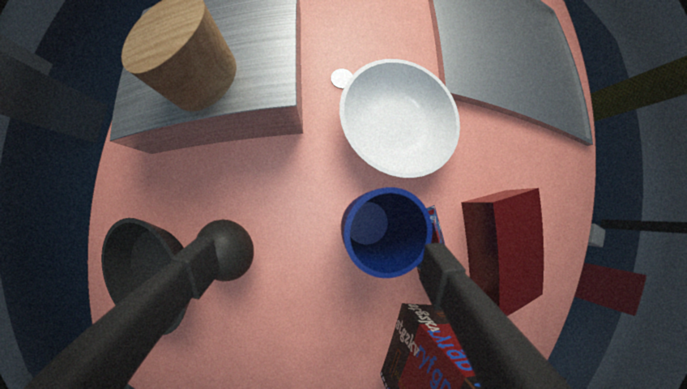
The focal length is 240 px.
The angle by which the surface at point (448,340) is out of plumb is 0°.
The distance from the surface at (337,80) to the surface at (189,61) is 12.3 centimetres.
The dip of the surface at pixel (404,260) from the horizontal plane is 89°.
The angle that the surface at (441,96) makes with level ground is 61°.
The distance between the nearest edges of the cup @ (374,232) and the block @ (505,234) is 6.1 centimetres.
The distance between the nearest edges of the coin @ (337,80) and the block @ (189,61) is 2.4 centimetres.
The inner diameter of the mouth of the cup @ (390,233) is 4.0 centimetres.
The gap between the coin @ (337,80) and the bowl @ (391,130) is 1.4 centimetres.
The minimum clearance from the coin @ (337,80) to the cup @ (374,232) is 8.8 centimetres.
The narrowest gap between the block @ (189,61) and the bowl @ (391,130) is 2.6 centimetres.
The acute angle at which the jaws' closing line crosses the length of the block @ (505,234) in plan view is 78°.
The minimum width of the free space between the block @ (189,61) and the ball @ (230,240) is 5.9 centimetres.
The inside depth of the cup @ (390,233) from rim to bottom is 6.1 centimetres.
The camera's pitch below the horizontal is 84°.
